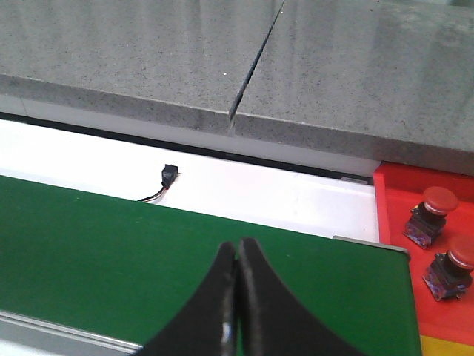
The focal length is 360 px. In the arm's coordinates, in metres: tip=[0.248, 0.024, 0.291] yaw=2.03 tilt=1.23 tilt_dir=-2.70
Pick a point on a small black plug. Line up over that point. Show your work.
Small black plug: at (170, 172)
Going straight down, the gripper lands: below the picture
Gap right in the picture ≈ -0.088 m
Gap up in the picture ≈ 0.338 m
Picture right, in the arm's axes = (cos(yaw), sin(yaw)) = (cos(2.03), sin(2.03)) = (-0.443, 0.896)
Picture up, in the arm's axes = (-sin(yaw), cos(yaw)) = (-0.896, -0.443)
Move = gap right × picture right + gap up × picture up = -0.088 × (-0.443, 0.896) + 0.338 × (-0.896, -0.443) = (-0.264, -0.229) m
Goal = tip + move = (0.248, 0.024) + (-0.264, -0.229) = (-0.016, -0.205) m
Distance to move = √((-0.264)² + (-0.229)²) = 0.349 m
Lined up already (within 0.02 m)? 0.349 ≥ 0.02, so no
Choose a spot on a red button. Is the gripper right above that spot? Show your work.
Red button: at (440, 198)
Going straight down, the gripper lands: below the picture
Gap right in the picture ≈ 0.243 m
Gap up in the picture ≈ 0.236 m
Picture right, in the arm's axes = (cos(yaw), sin(yaw)) = (cos(2.03), sin(2.03)) = (-0.443, 0.896)
Picture up, in the arm's axes = (-sin(yaw), cos(yaw)) = (-0.896, -0.443)
Move = gap right × picture right + gap up × picture up = 0.243 × (-0.443, 0.896) + 0.236 × (-0.896, -0.443) = (-0.319, 0.113) m
Goal = tip + move = (0.248, 0.024) + (-0.319, 0.113) = (-0.071, 0.137) m
Distance to move = √((-0.319)² + 0.113²) = 0.338 m
Lined up (within 0.02 m)? 0.338 ≥ 0.02, so no
